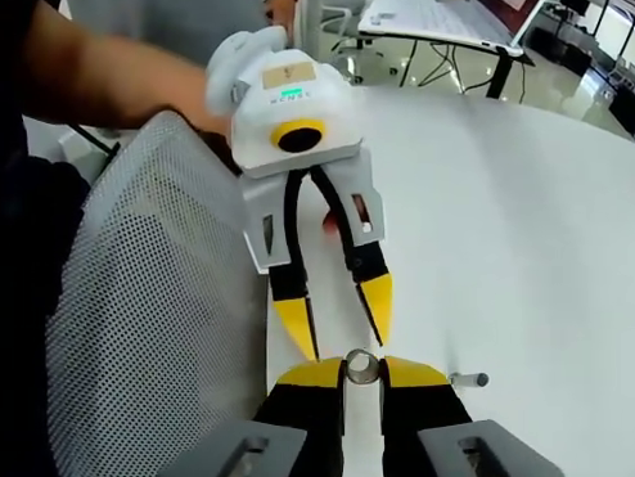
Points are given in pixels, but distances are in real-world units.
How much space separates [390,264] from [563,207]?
0.312 metres

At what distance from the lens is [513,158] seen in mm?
347

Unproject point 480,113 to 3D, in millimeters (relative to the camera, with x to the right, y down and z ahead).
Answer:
(298, -240, 408)

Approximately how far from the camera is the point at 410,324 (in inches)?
9.55

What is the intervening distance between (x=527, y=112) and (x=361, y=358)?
2.059 ft

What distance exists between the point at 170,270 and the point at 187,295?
0.087 ft

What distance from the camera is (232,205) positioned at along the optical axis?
0.272 metres

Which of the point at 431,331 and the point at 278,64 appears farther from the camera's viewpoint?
the point at 431,331

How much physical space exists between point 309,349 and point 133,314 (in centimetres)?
13.5

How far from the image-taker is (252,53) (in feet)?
0.387

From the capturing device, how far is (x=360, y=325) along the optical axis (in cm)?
24.8

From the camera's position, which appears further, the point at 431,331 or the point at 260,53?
the point at 431,331

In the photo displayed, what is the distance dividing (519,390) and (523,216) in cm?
22.7

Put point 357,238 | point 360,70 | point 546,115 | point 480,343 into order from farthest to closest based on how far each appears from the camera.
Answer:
point 360,70
point 546,115
point 480,343
point 357,238

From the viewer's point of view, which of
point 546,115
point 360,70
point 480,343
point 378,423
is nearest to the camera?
point 378,423

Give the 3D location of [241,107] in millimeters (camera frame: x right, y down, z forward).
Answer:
(-38, -62, 116)

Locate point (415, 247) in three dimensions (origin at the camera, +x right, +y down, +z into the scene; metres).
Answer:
(0.107, 0.010, 0.284)

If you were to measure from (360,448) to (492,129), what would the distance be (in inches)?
20.24

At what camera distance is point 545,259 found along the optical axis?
10.12 inches

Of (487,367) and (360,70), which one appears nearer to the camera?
(487,367)

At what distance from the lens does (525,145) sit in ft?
1.192

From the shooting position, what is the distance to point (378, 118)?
0.402 metres

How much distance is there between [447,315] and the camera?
9.54 inches
